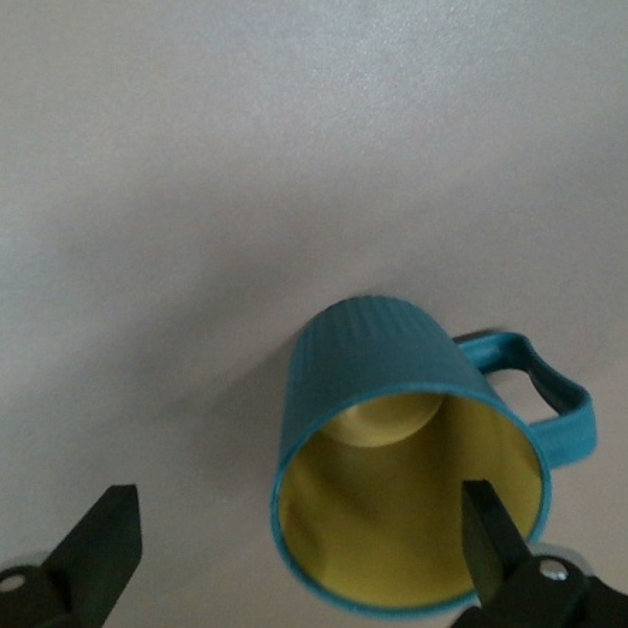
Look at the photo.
Prompt: Compute the distance between the fingertips and the cup. In centimeters, please.
Response: 10

